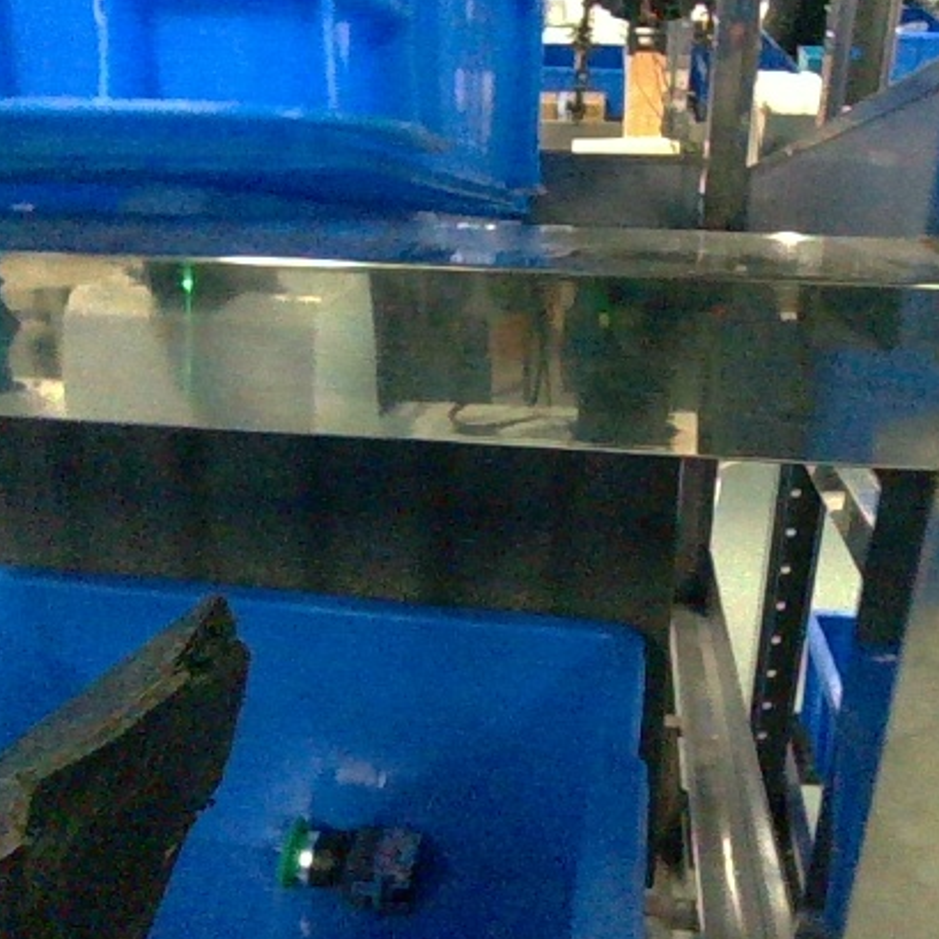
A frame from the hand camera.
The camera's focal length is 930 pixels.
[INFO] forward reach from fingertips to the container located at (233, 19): 104 mm.
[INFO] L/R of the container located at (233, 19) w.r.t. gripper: Left.
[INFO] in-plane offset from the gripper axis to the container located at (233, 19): Left 66 mm, up 50 mm.
